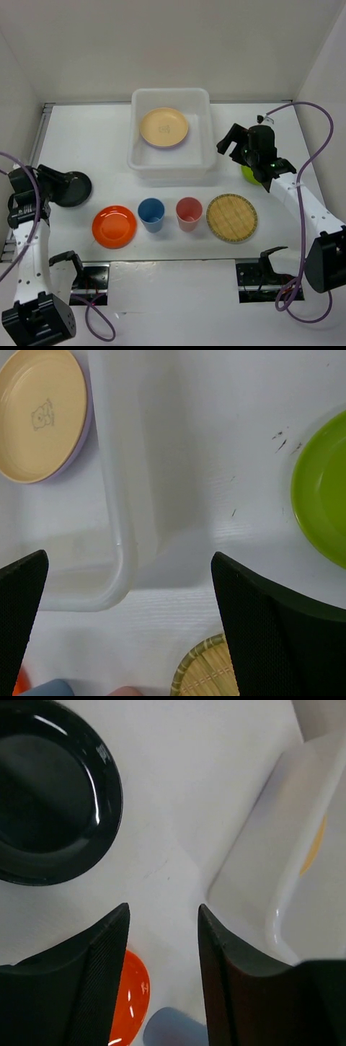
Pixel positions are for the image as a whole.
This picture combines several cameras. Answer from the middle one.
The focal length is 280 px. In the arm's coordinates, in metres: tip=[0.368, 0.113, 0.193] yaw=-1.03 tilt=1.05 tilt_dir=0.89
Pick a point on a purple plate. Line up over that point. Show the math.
Purple plate: at (89, 422)
Where the gripper would land: (220, 550)
Gap right in the image: about -0.158 m
Gap up in the image: about 0.164 m
Image right, in the arm's axes = (cos(yaw), sin(yaw)) = (cos(-1.03), sin(-1.03)) = (0.515, -0.857)
Image up, in the arm's axes = (-sin(yaw), cos(yaw)) = (0.857, 0.515)
Move = gap right * image right + gap up * image up = -0.158 * (0.515, -0.857) + 0.164 * (0.857, 0.515) = (0.059, 0.220) m
Target = tip + move = (0.368, 0.113) + (0.059, 0.220) = (0.427, 0.333) m
Distance to move = sqrt(0.059^2 + 0.220^2) = 0.228 m
Lined up to begin with (within 0.02 m)? 0.228 >= 0.02, so no
